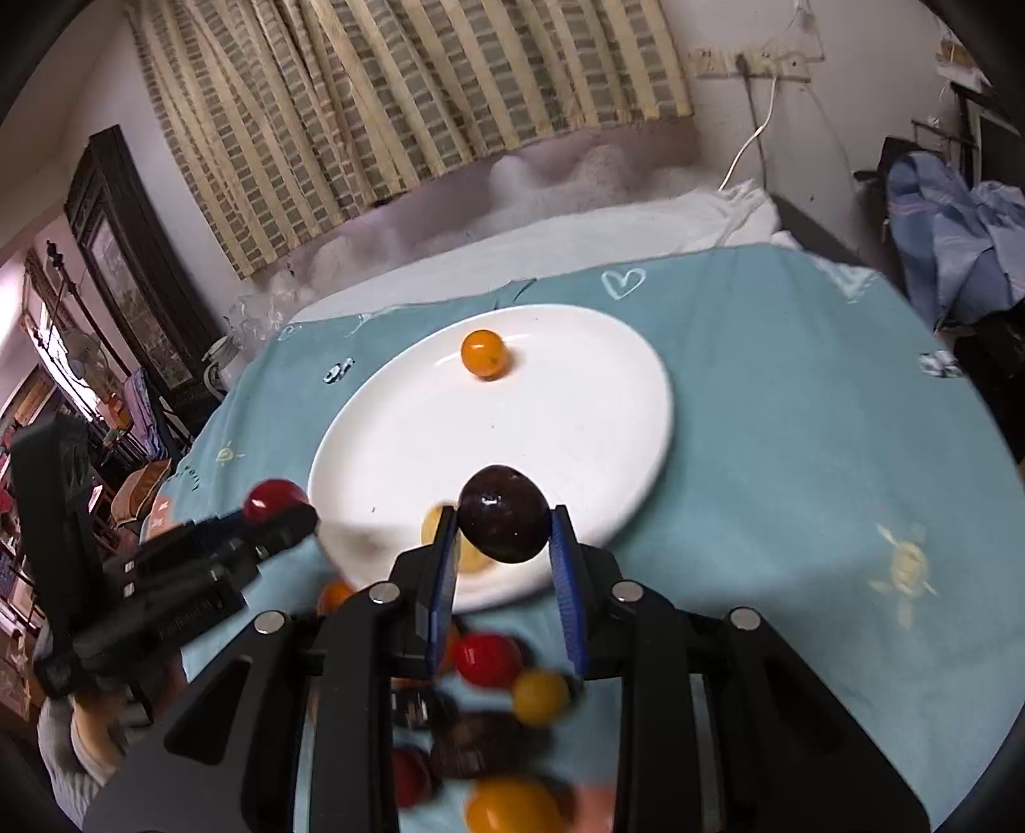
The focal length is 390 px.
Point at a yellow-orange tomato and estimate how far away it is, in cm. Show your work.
Pixel: (485, 357)
Opposite edges: (473, 331), (496, 377)
Size in pixels = sqrt((496 - 473)**2 + (377 - 331)**2) = 51 px
True size ~ 4.1 cm
Depth = focal length * true size / size in pixels = 390 * 4.1 / 51 = 31.4 cm
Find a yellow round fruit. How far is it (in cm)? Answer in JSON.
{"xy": [539, 692], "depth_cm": 13.8}
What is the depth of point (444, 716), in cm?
14.3
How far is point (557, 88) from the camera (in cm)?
66.0
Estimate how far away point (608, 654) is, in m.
0.066
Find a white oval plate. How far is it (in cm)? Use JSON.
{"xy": [582, 409], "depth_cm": 26.5}
